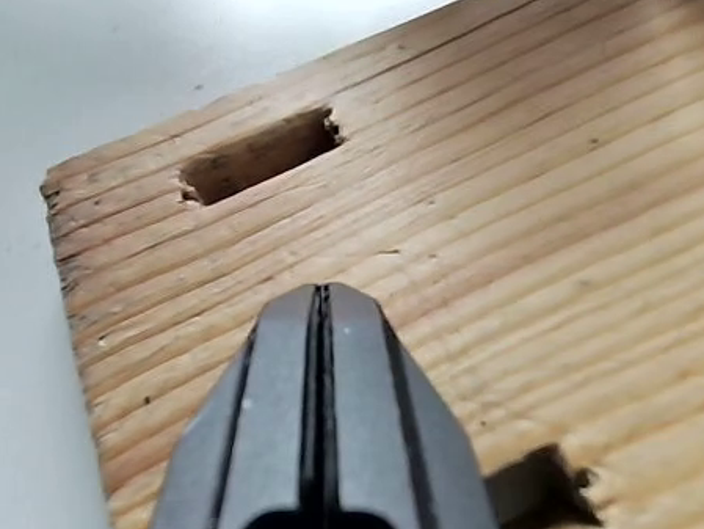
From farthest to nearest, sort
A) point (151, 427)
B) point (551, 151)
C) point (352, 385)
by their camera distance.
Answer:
1. point (551, 151)
2. point (151, 427)
3. point (352, 385)

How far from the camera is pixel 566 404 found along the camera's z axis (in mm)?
87

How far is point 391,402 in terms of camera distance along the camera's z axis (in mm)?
66

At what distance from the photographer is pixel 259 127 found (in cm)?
12.3

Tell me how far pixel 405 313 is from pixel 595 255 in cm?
4.1

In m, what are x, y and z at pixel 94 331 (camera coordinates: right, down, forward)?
(-0.055, 0.014, 0.100)

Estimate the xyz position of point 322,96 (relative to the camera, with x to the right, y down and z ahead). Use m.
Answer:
(-0.008, -0.044, 0.126)

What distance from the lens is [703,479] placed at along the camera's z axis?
80 millimetres

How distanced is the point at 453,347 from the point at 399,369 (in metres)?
0.025

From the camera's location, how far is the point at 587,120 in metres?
0.117

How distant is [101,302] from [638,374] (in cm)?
10.9

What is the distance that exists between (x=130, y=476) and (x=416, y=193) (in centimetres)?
8.2

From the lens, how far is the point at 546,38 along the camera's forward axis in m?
0.129

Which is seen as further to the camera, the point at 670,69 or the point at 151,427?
the point at 670,69

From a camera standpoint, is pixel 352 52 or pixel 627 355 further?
pixel 352 52

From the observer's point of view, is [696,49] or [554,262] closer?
[554,262]

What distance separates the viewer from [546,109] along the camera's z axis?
0.119 metres

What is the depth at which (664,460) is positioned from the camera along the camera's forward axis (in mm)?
82

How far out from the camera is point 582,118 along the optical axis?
0.117 metres

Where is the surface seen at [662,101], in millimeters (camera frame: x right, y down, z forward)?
(74, -39, 117)

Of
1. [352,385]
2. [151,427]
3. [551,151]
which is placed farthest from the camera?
[551,151]
